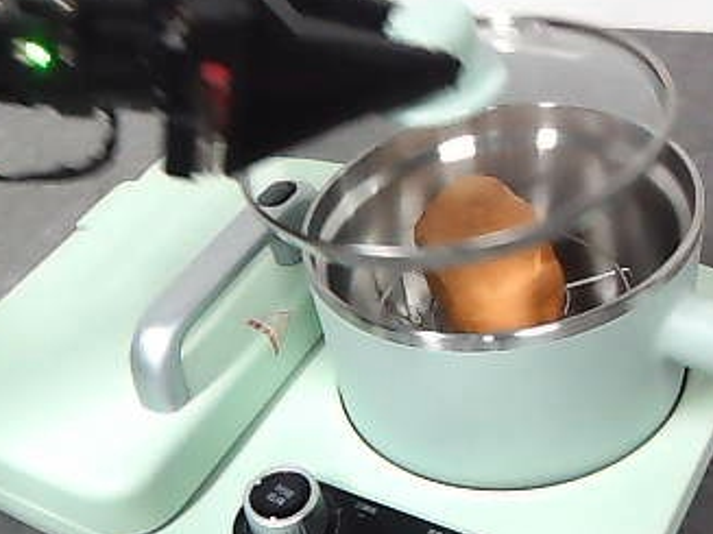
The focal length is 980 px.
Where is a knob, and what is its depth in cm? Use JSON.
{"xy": [288, 513], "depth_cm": 39.6}
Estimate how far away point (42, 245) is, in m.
0.723
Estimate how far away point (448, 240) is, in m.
0.392
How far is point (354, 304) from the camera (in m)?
0.409
